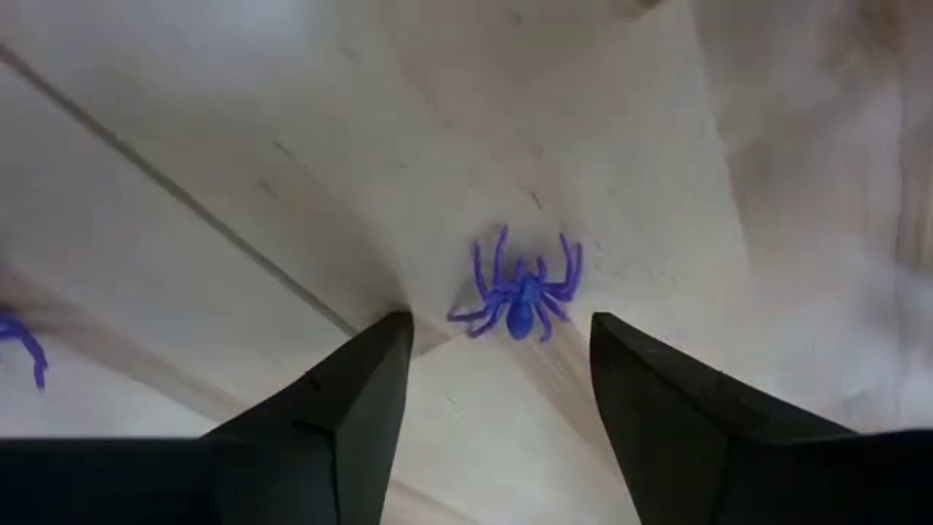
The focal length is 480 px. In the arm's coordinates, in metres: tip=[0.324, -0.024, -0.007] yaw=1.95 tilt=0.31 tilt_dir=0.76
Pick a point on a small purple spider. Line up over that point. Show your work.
Small purple spider: at (529, 292)
Going straight down, the gripper lands at: (504, 325)
Gap right in the picture ≈ 0.005 m
Gap up in the picture ≈ 0.011 m
Picture right, in the arm's axes = (cos(yaw), sin(yaw)) = (cos(1.95), sin(1.95)) = (-0.370, 0.929)
Picture up, in the arm's axes = (-sin(yaw), cos(yaw)) = (-0.929, -0.370)
Move = gap right × picture right + gap up × picture up = 0.005 × (-0.370, 0.929) + 0.011 × (-0.929, -0.370) = (-0.012, 0.001) m
New position = tip + move = (0.324, -0.024) + (-0.012, 0.001) = (0.312, -0.023) m
Length of the move = √((-0.012)² + 0.001²) = 0.012 m
Lined up before the move (within 0.02 m)? 0.012 < 0.02, so yes
